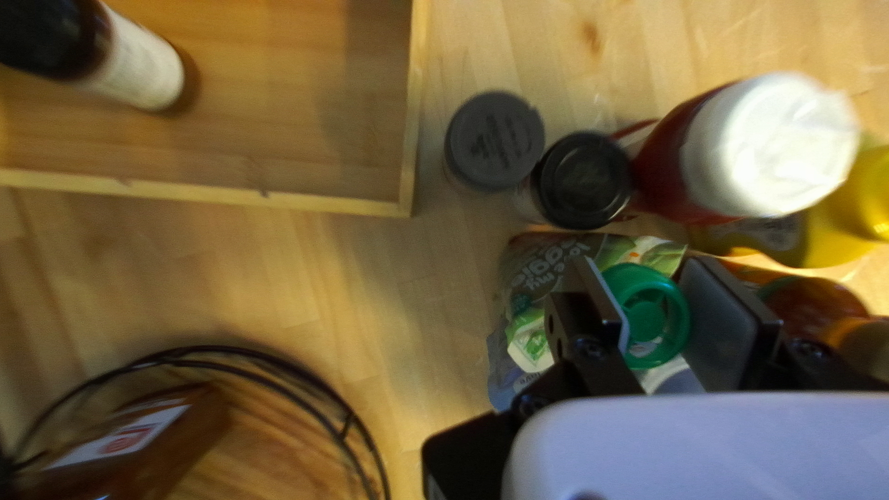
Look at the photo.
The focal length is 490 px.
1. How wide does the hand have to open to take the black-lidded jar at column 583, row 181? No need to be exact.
4 centimetres.
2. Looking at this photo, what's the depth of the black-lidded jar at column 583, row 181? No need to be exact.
22 centimetres.
